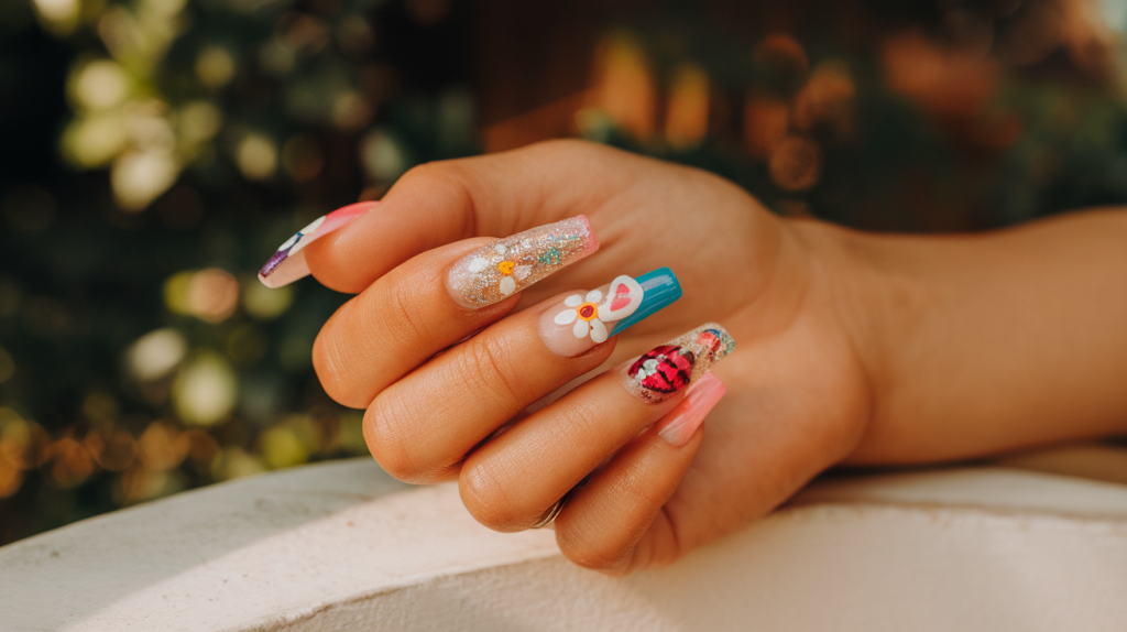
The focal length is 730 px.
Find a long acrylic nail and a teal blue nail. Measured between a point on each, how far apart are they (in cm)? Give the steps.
Long acrylic nail: at (518, 261), depth ≈ 12.5 cm
Teal blue nail: at (652, 297), depth ≈ 12.9 cm
Gap across the image ≈ 2.4 cm
Depth gap = 12.9 - 12.5 = 0.4 cm
Distance = sqrt(gap across the image^2 + depth gap^2) = sqrt(2.4^2 + 0.4^2) = 2.4 cm
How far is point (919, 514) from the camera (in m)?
0.140
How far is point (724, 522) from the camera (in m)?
0.140
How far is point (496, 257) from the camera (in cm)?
12.3
